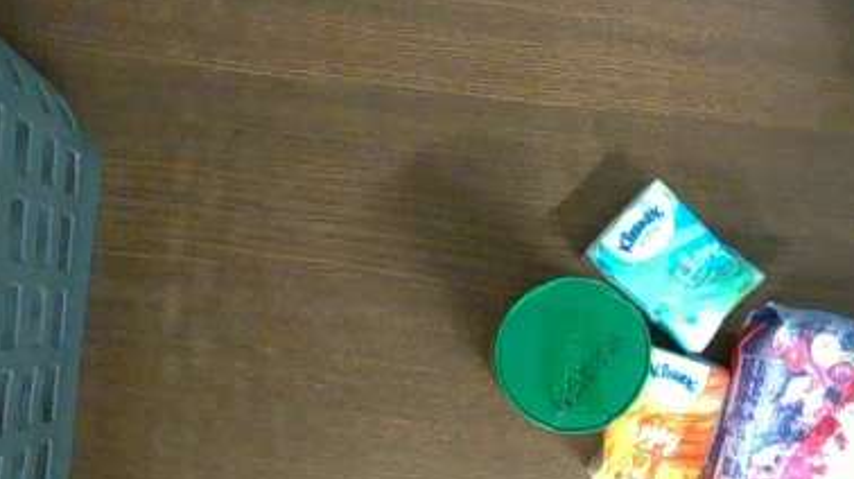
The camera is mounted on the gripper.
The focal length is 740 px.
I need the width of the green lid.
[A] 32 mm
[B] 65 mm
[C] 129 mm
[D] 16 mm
[B] 65 mm
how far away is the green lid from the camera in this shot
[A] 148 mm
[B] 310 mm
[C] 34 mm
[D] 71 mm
[B] 310 mm
